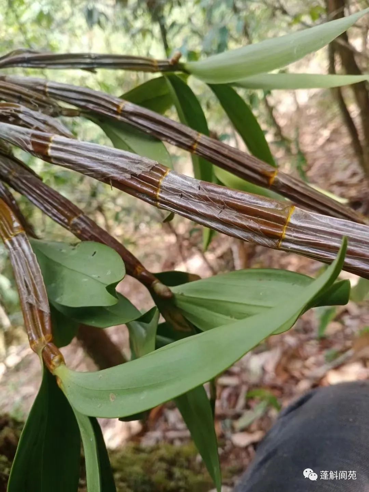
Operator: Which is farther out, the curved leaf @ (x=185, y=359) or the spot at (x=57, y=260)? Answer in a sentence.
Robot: Between the curved leaf @ (x=185, y=359) and the spot at (x=57, y=260), the object deeper in the scene is the spot at (x=57, y=260).
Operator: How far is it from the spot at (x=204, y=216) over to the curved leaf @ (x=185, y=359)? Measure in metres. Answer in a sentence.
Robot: The direct distance between the spot at (x=204, y=216) and the curved leaf @ (x=185, y=359) works out to 0.059 m.
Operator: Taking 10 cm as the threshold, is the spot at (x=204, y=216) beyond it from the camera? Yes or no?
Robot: Yes.
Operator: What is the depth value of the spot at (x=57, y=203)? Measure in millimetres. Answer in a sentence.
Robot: Along the camera's viewing axis, the spot at (x=57, y=203) is 225 mm out.
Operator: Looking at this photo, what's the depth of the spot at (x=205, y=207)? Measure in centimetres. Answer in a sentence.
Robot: The spot at (x=205, y=207) has a depth from the camera of 18.1 cm.
